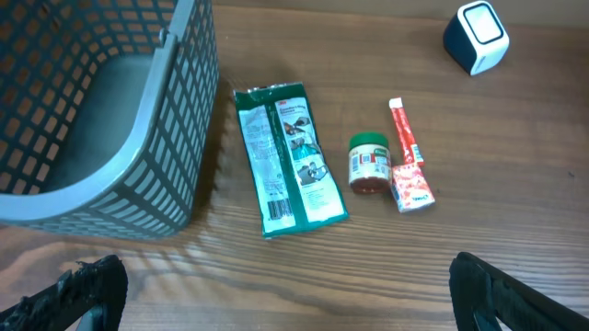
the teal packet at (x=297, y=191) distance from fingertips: 15.5 inches
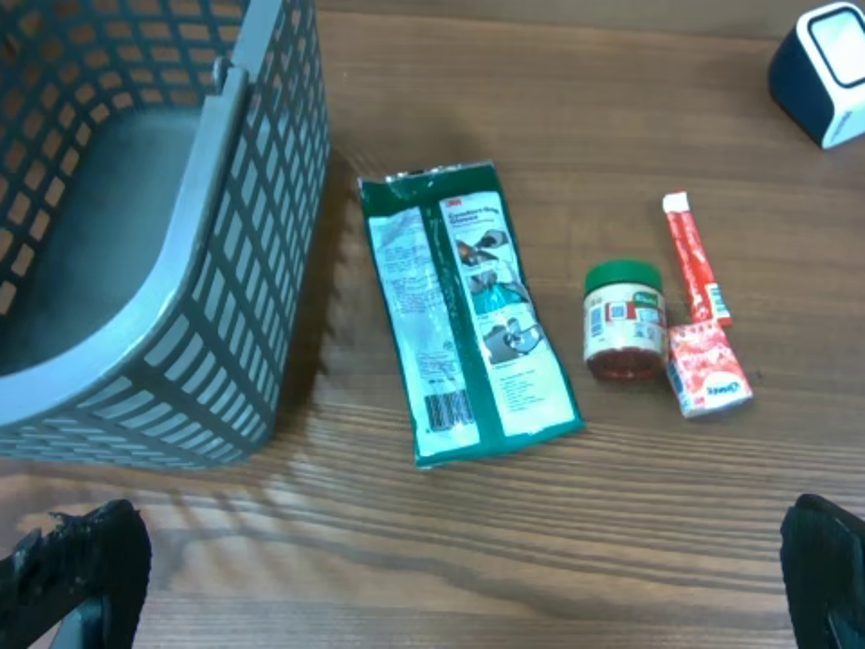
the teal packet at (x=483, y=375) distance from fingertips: 15.5 inches
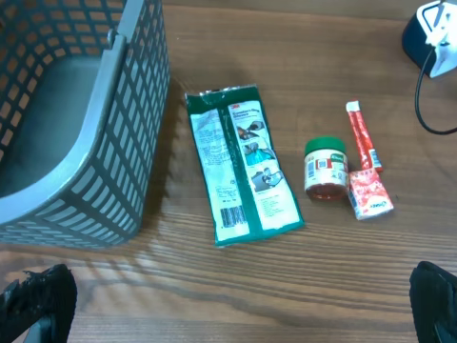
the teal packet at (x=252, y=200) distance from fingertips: 15.4 inches
